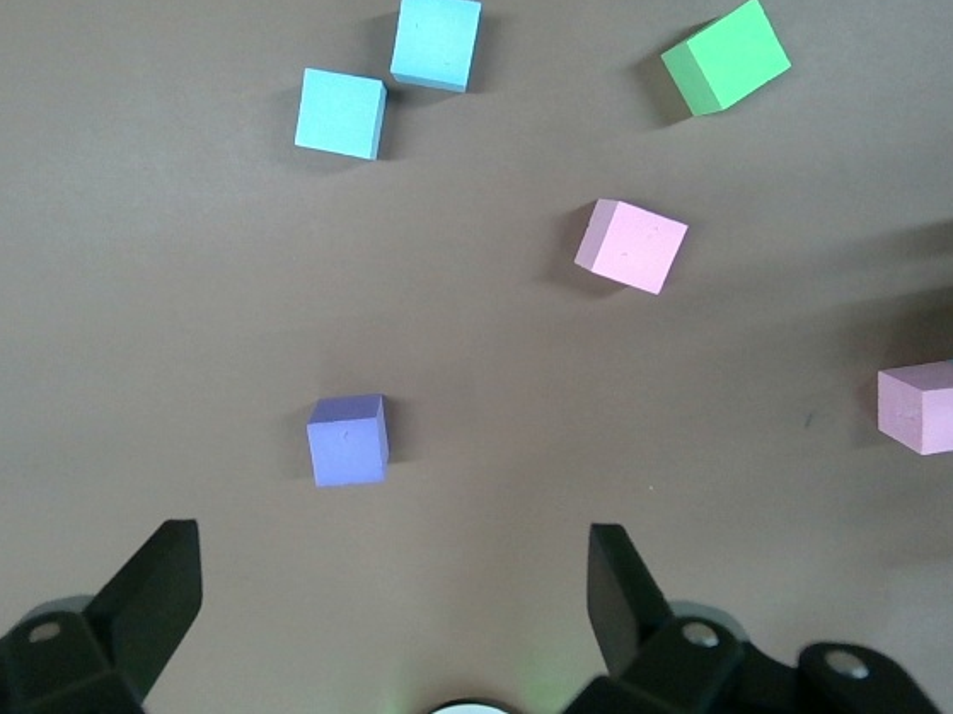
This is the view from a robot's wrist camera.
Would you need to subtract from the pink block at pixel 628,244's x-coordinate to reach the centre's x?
Yes
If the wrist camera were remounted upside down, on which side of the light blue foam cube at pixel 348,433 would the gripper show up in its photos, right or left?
Left
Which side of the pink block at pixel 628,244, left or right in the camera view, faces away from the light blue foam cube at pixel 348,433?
Right
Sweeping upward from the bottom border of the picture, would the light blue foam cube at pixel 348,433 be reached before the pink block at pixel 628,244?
Yes
